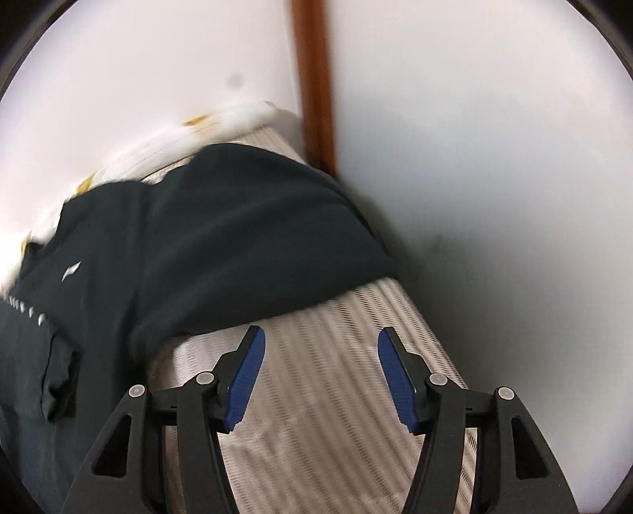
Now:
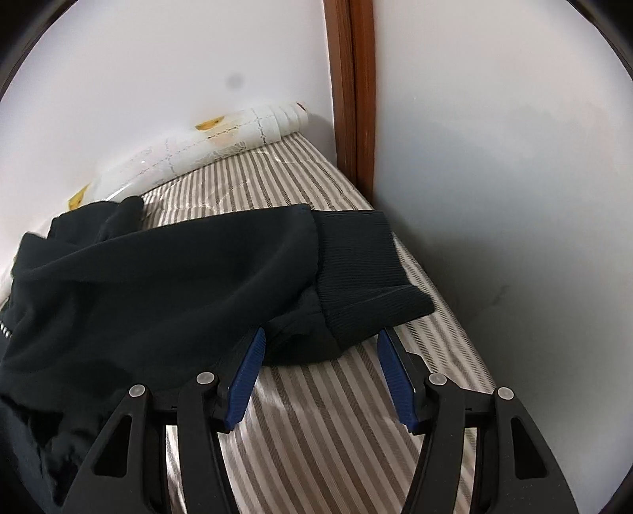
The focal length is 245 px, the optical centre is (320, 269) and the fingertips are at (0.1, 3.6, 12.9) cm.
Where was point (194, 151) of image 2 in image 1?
[185, 142]
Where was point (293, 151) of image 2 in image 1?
[266, 141]
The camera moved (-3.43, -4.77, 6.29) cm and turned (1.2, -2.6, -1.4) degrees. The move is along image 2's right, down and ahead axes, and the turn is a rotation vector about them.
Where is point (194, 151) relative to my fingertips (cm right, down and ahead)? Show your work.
In image 1: (185, 142)
Lens distortion: too large to triangulate
Estimated depth ~ 24.2 cm
Right of the camera ~ -15.2 cm
Down from the camera ~ -14.3 cm
From the fingertips = (right, down, depth) - fingertips = (-15.2, -14.3, 24.2) - (0.1, 3.6, 12.9) = (-15.3, -17.9, 11.3) cm
If I closed now, would that point be between the fingertips? no
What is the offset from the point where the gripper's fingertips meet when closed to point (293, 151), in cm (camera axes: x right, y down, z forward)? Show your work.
In image 1: (266, 141)
Lens distortion: too large to triangulate
Estimated depth ~ 24.6 cm
Right of the camera ~ -2.9 cm
Down from the camera ~ -13.0 cm
From the fingertips = (right, down, depth) - fingertips = (-2.9, -13.0, 24.6) - (0.1, 3.6, 12.9) = (-3.0, -16.6, 11.7) cm
If I closed now, would that point be between the fingertips? no
